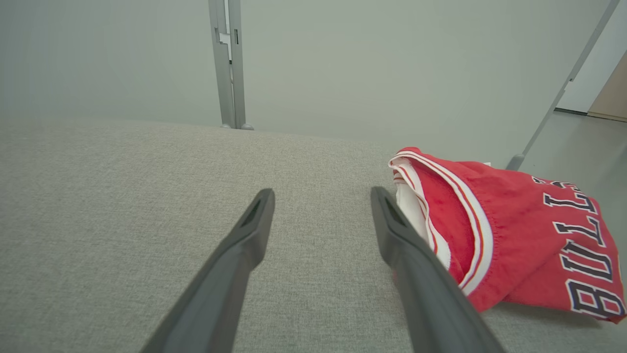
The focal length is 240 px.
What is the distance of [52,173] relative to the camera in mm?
273

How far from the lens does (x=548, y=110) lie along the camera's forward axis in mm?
726

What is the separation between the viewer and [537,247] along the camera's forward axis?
194 mm

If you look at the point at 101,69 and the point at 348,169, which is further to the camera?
the point at 101,69

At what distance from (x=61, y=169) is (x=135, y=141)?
0.096 m

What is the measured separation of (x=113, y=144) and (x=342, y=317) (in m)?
0.381

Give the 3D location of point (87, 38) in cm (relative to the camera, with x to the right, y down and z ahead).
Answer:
(-61.0, -37.5, 62.0)

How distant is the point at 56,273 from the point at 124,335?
85 mm

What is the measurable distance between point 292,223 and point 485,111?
0.778 metres

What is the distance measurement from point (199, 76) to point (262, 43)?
205mm

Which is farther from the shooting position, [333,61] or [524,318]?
[333,61]

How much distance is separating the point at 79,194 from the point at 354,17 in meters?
0.654

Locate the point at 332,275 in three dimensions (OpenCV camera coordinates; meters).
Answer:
(0.017, 0.085, 0.210)

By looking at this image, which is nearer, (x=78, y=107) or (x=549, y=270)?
(x=549, y=270)

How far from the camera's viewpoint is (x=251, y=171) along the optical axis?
317 mm

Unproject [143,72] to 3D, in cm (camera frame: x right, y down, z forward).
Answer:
(-48.5, -29.8, 67.4)

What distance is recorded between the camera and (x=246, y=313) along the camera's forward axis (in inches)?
6.99

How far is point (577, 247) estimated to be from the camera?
19.7cm

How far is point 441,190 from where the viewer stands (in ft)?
0.790

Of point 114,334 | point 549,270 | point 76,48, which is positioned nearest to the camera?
point 114,334

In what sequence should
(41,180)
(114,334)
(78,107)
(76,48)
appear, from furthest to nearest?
1. (78,107)
2. (76,48)
3. (41,180)
4. (114,334)

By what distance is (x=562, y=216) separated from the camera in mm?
213

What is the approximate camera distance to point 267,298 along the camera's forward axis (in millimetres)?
188
